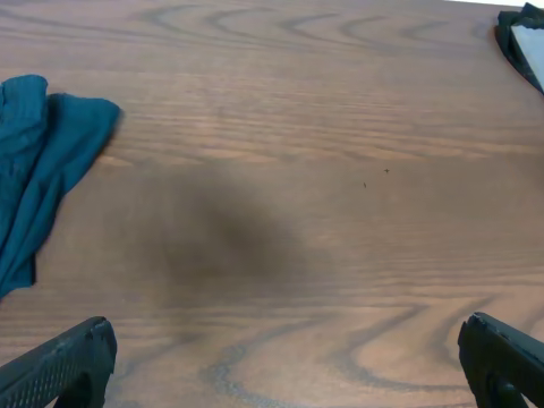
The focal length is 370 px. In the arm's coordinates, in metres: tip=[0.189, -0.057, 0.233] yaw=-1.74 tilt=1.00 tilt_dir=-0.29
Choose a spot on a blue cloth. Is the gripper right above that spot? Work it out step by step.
Blue cloth: pixel (15, 141)
Spot straight below the gripper: (231, 392)
Gap right in the image ≈ -0.208 m
Gap up in the image ≈ 0.190 m
Image right, in the arm's axes = (cos(yaw), sin(yaw)) = (cos(-1.74), sin(-1.74)) = (-0.168, -0.986)
Image up, in the arm's axes = (-sin(yaw), cos(yaw)) = (0.986, -0.168)
Move = gap right · image right + gap up · image up = -0.208 · (-0.168, -0.986) + 0.190 · (0.986, -0.168) = (0.222, 0.173) m
Goal = tip + move = (0.189, -0.057) + (0.222, 0.173) = (0.411, 0.116) m
Length of the move = √(0.222² + 0.173²) = 0.281 m
Lined up (within 0.02 m)? 0.281 ≥ 0.02, so no
